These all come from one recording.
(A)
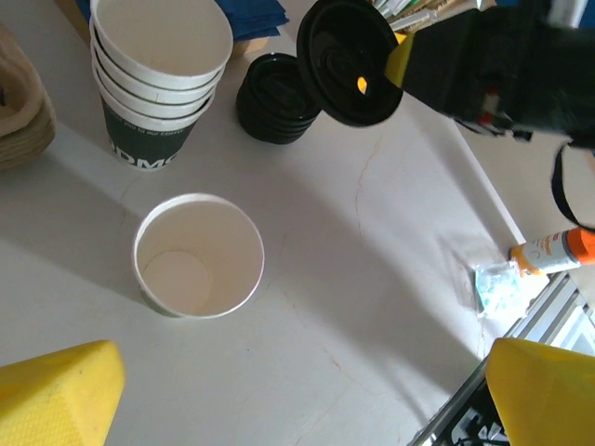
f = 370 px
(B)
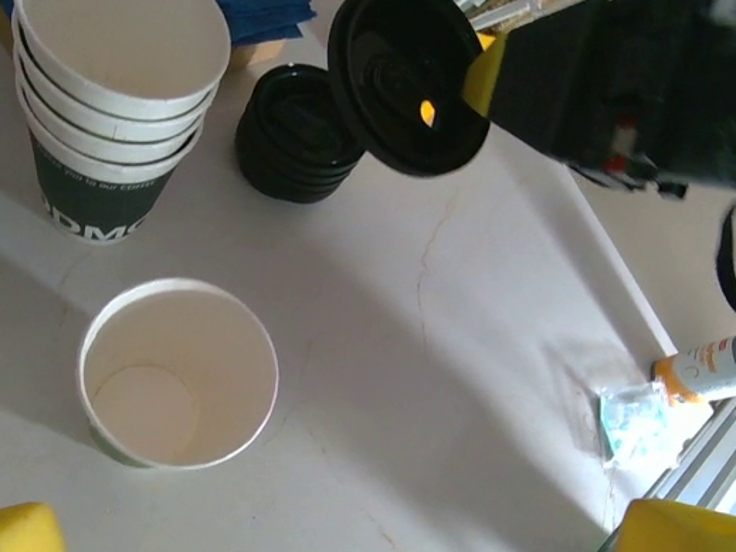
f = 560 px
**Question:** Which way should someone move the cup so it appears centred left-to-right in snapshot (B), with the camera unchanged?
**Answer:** right

